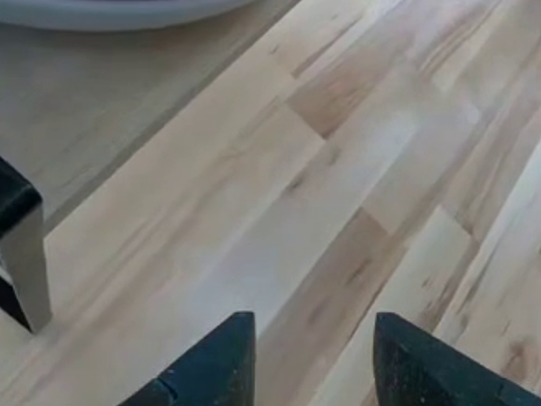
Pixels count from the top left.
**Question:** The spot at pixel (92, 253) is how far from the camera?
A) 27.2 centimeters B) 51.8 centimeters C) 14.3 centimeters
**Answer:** A)

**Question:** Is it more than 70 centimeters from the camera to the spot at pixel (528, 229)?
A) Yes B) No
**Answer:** B)

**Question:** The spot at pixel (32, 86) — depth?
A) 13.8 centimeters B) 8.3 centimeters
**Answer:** A)

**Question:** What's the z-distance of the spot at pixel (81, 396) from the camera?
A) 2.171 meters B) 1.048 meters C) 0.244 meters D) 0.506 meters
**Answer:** C)

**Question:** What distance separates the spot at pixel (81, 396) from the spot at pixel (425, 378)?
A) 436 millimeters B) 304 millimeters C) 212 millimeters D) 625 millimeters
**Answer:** C)

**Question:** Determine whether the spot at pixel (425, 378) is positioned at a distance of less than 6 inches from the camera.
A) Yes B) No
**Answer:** A)

